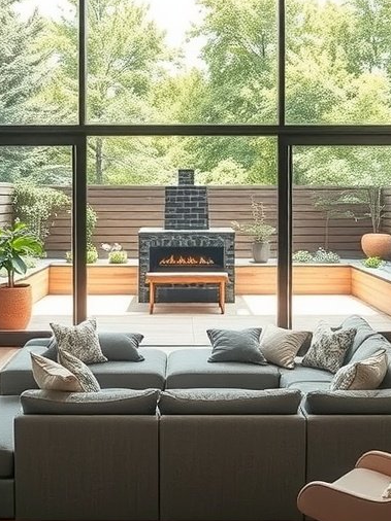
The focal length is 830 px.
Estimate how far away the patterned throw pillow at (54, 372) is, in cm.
431.2
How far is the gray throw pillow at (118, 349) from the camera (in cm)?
607.4
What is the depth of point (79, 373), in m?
4.719
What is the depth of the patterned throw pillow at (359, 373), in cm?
448.0
